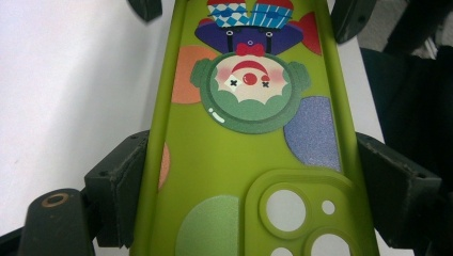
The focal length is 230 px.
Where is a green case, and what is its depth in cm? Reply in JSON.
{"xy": [253, 191], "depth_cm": 6.9}
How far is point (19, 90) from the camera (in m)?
0.17
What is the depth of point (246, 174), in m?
0.07
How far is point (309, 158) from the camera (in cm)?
7.4
